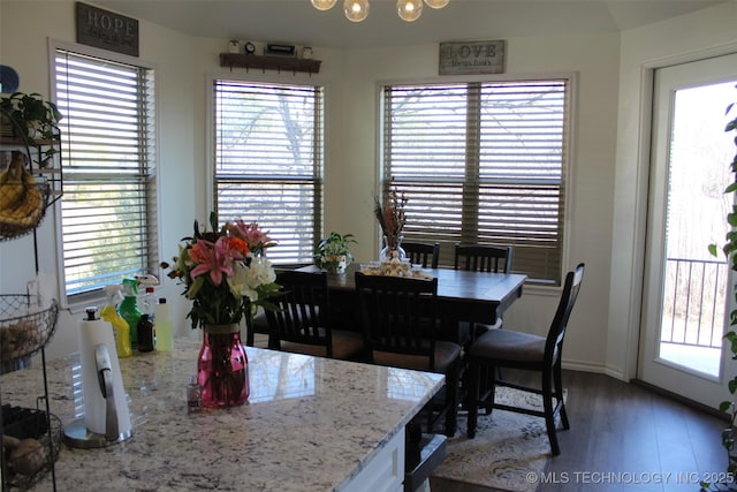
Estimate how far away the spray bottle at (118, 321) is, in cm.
200.6
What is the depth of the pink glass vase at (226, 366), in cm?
162.6
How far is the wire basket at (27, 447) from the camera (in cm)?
120.2
